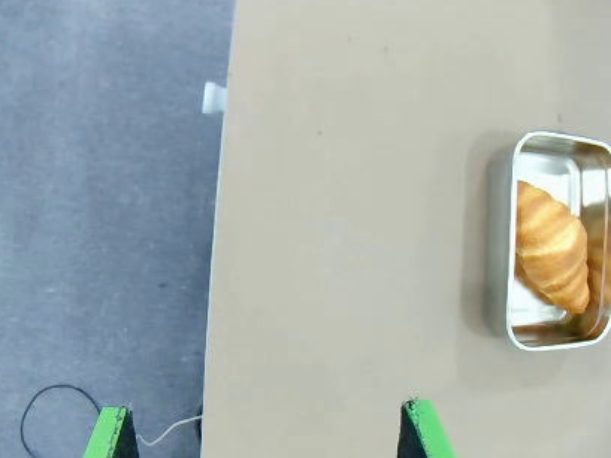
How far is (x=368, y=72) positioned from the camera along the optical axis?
0.45 metres

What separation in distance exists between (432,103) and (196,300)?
3.259 ft

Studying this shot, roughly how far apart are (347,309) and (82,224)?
1005 mm

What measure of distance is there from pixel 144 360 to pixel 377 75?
1.08m

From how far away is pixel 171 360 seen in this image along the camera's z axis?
1315mm

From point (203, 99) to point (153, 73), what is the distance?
14.6cm

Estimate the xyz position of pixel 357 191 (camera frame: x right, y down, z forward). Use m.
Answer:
(0.043, -0.031, 0.445)

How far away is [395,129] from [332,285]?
0.14 meters

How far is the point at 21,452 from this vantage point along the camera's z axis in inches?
48.20

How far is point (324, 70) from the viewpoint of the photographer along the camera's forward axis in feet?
1.43

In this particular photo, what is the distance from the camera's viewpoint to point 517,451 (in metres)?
0.49

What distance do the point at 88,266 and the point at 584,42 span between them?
1165 millimetres

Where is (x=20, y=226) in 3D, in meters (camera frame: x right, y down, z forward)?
(-0.709, -0.019, 1.224)

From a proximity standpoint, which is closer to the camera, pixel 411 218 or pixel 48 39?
pixel 411 218

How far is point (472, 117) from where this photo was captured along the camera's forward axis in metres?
0.47

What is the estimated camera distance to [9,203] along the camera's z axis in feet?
3.99

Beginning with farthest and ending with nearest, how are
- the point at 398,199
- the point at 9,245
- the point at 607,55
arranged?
1. the point at 9,245
2. the point at 607,55
3. the point at 398,199

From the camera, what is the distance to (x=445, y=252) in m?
0.46

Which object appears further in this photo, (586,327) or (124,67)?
(124,67)

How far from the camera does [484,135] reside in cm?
47.0

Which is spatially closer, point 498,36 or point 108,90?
point 498,36

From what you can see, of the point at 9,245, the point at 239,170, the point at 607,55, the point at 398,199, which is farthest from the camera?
the point at 9,245

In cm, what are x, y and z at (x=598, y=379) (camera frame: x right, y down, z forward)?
(31.8, 15.6, 51.1)
